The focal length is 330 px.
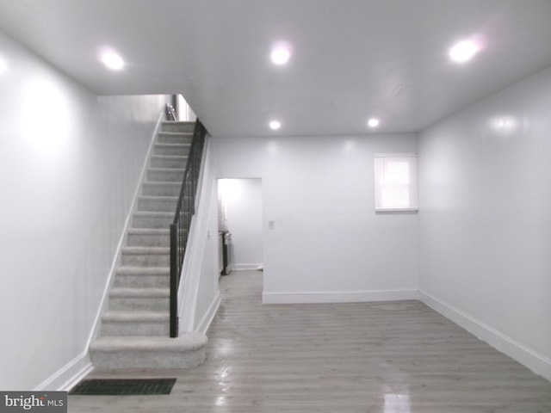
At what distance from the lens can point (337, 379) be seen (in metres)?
2.80

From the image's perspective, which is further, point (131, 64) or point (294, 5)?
point (131, 64)

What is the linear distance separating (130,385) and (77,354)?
569 millimetres

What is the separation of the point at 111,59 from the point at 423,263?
189 inches

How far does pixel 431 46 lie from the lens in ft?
7.66

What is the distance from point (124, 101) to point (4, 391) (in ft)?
10.0

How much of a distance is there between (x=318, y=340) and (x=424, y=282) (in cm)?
228

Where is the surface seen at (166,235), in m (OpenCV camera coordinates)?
(-1.35, 0.36, 4.02)

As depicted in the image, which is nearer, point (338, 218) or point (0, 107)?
point (0, 107)

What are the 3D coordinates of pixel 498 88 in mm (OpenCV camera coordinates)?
(2208, -1170, 3215)

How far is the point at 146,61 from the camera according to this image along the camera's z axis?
8.23 ft

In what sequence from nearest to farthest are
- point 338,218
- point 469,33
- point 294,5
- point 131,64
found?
1. point 294,5
2. point 469,33
3. point 131,64
4. point 338,218

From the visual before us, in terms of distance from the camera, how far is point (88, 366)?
299 cm

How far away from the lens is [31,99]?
2328 mm

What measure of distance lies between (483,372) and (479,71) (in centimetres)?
264

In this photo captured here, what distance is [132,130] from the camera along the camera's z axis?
4.16 meters

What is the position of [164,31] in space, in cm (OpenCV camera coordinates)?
(-71, -113, 210)

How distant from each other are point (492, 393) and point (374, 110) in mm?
3006

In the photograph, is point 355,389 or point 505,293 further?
point 505,293

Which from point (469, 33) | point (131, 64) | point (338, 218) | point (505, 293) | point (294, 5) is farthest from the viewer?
point (338, 218)

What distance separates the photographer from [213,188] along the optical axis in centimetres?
500

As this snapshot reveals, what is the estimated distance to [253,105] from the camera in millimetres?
3635

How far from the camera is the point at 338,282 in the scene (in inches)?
204
